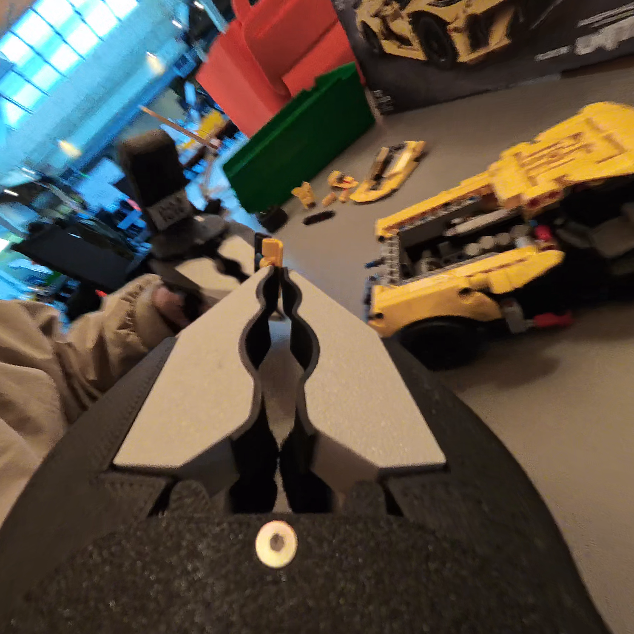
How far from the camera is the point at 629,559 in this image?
0.134 meters

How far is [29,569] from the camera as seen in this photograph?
0.155 feet

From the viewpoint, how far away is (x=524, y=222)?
8.17 inches

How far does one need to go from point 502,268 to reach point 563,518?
110 millimetres

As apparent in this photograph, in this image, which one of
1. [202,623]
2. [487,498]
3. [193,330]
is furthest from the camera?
[193,330]

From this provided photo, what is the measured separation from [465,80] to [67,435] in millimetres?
552

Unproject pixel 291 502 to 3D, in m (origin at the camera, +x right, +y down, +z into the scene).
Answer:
(-0.018, 0.116, 0.218)

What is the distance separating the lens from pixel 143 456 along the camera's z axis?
0.207 ft

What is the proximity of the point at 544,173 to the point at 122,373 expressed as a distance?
0.431m

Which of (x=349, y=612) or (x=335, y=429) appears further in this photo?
(x=335, y=429)

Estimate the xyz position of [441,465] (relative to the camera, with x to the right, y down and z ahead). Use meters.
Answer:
(0.023, 0.028, 0.067)

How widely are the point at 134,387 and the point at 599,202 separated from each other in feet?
0.767

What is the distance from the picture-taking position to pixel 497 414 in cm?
18.8

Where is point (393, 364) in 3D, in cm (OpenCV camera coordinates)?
(1.8, 1.2, 9.0)

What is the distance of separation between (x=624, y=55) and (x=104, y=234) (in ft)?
10.940

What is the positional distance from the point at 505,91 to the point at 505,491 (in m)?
0.494

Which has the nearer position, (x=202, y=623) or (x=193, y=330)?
(x=202, y=623)

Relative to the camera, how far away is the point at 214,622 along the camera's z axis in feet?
0.139

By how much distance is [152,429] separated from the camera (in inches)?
2.68

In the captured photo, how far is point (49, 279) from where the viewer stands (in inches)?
121.82

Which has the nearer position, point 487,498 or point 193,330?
point 487,498

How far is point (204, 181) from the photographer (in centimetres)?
108.6

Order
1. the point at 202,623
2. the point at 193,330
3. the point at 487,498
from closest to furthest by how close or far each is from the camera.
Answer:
1. the point at 202,623
2. the point at 487,498
3. the point at 193,330
